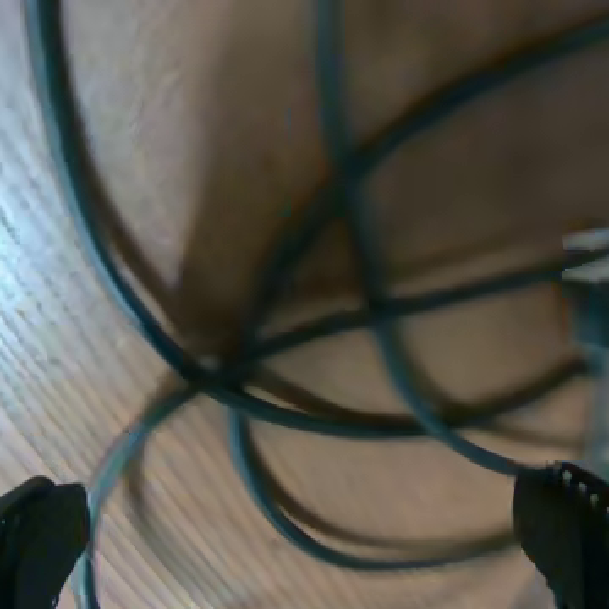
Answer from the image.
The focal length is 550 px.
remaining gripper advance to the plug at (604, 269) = 2.6 inches
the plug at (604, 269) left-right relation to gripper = Right
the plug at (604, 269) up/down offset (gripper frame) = Up 0.6 inches
